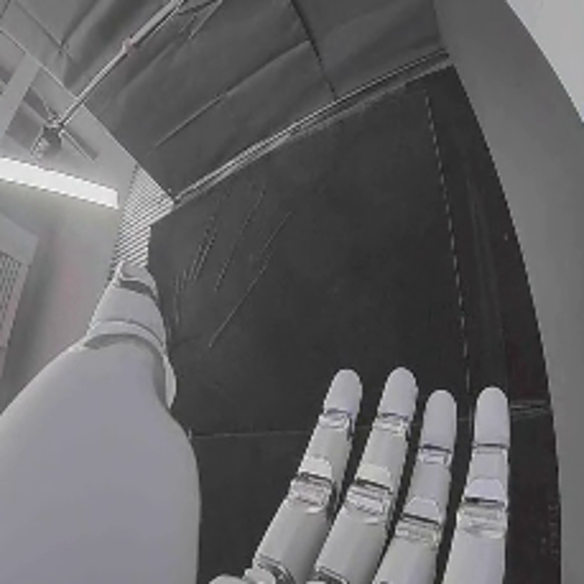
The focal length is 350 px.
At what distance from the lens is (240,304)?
3.506ft

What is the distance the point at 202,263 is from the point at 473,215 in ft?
2.789

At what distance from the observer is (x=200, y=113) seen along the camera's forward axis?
1.246 meters

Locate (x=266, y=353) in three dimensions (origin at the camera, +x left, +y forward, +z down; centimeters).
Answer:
(7.3, 98.5, 13.9)

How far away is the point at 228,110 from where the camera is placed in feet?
4.133

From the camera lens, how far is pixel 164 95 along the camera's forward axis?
3.859ft

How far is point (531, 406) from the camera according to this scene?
717 mm

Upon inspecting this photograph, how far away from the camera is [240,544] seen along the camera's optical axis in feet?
2.735

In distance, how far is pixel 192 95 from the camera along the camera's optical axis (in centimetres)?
120.1

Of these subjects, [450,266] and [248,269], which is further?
[248,269]

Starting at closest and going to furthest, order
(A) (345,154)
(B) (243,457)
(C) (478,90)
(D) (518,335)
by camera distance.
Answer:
(C) (478,90) < (D) (518,335) < (B) (243,457) < (A) (345,154)

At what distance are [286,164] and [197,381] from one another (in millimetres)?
651

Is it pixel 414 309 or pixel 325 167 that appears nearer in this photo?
pixel 414 309

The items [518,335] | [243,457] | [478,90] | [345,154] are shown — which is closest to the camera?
[478,90]

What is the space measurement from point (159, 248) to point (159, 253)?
0.020 meters

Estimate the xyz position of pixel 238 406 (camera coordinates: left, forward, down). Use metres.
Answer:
(0.153, 0.967, 0.264)

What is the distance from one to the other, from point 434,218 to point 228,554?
93.9 centimetres

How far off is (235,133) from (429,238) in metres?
0.802

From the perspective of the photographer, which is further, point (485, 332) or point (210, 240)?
point (210, 240)

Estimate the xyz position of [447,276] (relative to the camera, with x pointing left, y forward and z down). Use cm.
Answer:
(-40.0, 86.6, -4.3)

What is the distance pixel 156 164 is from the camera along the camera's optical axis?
1.342 metres

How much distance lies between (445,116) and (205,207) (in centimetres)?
84.8

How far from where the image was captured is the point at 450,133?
0.958 metres
